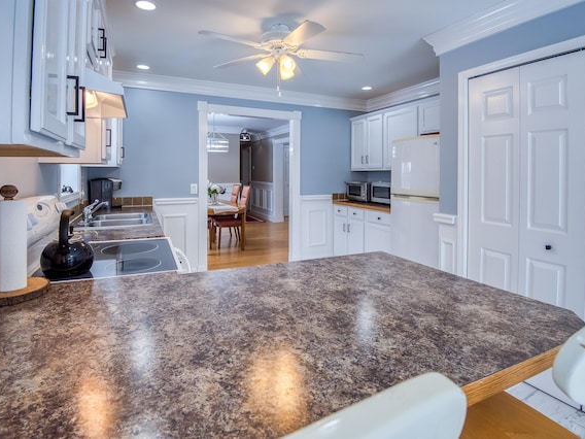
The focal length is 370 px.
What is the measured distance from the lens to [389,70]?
370 cm

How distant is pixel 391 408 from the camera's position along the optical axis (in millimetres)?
290

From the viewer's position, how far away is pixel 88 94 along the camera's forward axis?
1.52m

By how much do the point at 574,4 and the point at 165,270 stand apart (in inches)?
99.5

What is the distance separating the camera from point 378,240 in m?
4.27

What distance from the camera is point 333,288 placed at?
1243 millimetres

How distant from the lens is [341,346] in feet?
2.60

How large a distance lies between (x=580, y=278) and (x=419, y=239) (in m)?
1.51

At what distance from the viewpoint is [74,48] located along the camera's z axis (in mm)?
1098

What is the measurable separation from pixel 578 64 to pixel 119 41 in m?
3.22

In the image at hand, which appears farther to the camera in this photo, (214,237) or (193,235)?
(214,237)

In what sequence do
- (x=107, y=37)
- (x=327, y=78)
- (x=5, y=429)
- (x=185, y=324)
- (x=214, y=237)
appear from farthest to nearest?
(x=214, y=237) → (x=327, y=78) → (x=107, y=37) → (x=185, y=324) → (x=5, y=429)

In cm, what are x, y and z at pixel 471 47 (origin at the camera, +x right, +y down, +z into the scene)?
(126, -121, 255)

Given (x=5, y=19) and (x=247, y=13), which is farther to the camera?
(x=247, y=13)

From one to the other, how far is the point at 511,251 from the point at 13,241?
255 centimetres

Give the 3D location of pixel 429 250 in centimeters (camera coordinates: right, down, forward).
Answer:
(126, 29, 332)

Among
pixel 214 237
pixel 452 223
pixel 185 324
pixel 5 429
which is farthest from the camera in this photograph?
pixel 214 237

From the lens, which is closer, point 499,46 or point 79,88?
point 79,88

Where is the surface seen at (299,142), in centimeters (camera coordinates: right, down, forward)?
(9, -102, 487)

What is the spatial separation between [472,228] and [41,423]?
2631 mm

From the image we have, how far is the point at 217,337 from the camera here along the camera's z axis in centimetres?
84

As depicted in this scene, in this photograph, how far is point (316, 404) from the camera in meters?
0.58

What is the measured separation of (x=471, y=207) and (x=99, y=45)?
2.48 metres
